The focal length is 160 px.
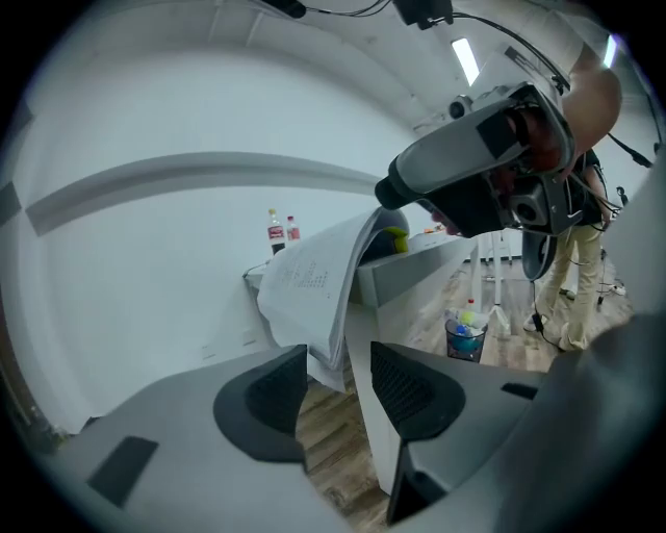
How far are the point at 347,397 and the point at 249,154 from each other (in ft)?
6.039

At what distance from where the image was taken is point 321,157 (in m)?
1.251

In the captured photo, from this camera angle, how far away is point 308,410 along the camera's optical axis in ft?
2.783

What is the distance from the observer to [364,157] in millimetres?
1623

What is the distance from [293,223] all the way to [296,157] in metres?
0.693

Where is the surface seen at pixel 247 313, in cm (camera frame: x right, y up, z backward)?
(-63.2, -34.2, -100.5)

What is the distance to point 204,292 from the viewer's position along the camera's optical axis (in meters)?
0.843

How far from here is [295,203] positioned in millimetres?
1261

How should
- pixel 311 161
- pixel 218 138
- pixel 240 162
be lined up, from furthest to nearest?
pixel 311 161 → pixel 240 162 → pixel 218 138

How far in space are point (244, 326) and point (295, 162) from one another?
135.2 cm

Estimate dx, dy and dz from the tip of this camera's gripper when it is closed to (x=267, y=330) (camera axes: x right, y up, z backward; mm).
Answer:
(-523, -437, -976)

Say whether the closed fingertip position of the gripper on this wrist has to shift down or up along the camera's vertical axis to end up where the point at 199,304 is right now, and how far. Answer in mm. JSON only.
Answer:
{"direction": "down", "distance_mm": 198}

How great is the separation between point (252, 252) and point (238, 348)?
70.7 centimetres

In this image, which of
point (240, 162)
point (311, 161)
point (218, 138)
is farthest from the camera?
point (311, 161)

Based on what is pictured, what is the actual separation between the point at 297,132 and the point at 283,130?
0.130 metres

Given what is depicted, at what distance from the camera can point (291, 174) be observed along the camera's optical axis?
124.4cm

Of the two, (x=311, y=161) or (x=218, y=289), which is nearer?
(x=218, y=289)

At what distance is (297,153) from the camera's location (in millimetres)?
1111

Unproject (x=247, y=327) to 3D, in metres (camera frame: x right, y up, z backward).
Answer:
(-0.637, -0.442, -0.997)

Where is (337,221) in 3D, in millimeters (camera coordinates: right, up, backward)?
(19, 448, -1525)

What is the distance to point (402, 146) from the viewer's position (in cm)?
228.8

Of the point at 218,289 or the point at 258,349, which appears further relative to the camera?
the point at 258,349

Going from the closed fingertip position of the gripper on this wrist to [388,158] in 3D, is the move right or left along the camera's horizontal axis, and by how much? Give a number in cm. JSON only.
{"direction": "right", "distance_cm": 75.8}

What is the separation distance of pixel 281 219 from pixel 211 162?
681 millimetres

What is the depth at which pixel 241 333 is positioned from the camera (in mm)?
972

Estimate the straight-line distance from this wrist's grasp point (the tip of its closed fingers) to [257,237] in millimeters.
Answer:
1153

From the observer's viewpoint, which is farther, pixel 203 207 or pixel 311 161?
pixel 311 161
